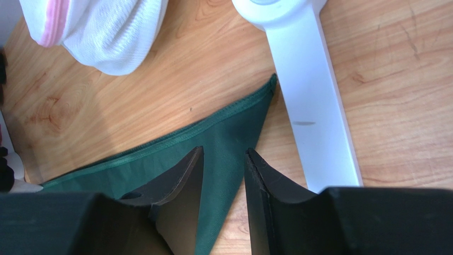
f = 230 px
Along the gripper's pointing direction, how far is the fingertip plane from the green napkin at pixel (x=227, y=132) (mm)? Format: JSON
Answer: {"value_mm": 32}
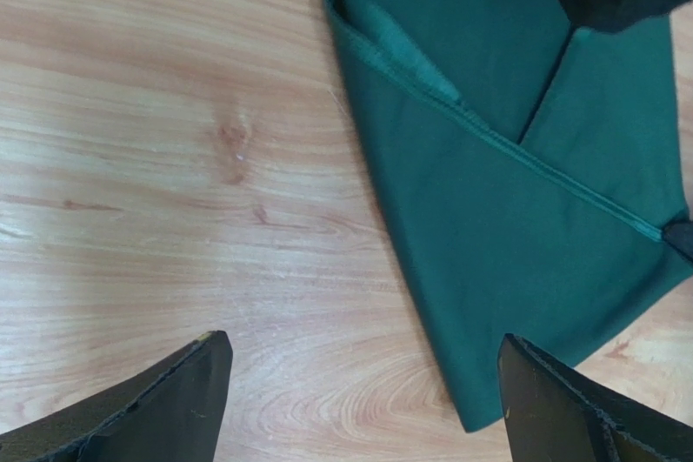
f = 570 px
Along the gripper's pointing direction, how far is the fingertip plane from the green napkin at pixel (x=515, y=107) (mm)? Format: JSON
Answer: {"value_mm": 188}
